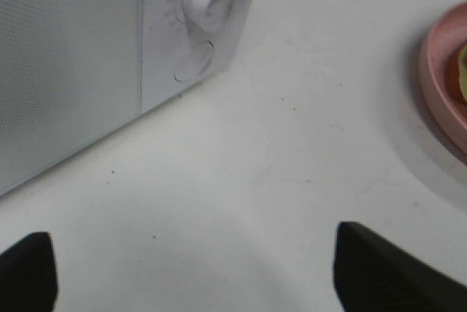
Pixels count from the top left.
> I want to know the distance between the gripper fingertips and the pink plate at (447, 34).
Around 0.394 meters, I'd say.
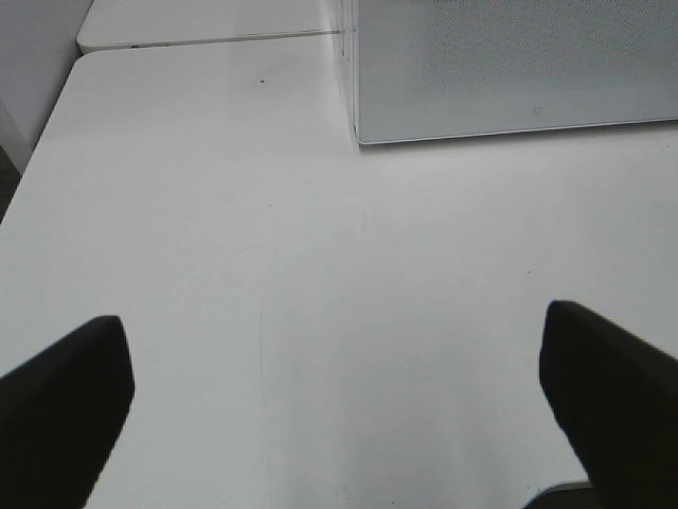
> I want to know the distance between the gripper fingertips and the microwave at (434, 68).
Around 0.393 meters, I'd say.
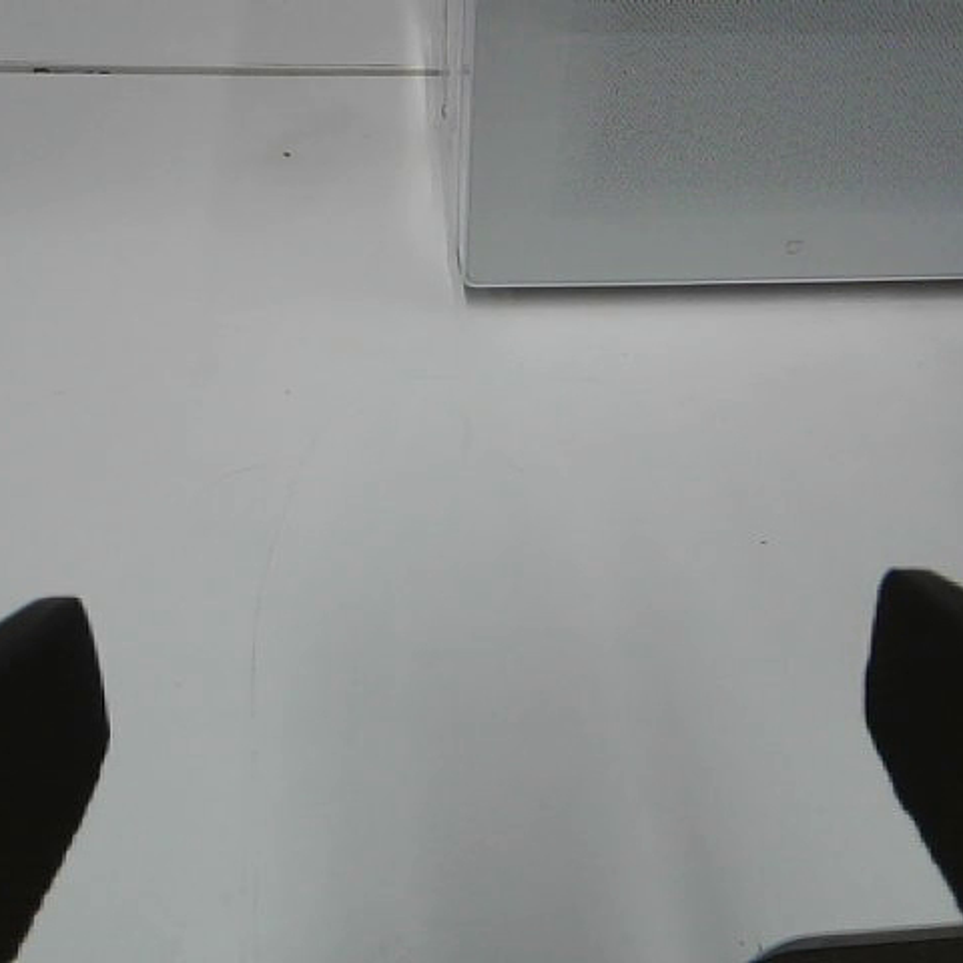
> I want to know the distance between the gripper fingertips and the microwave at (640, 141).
Around 0.409 meters, I'd say.
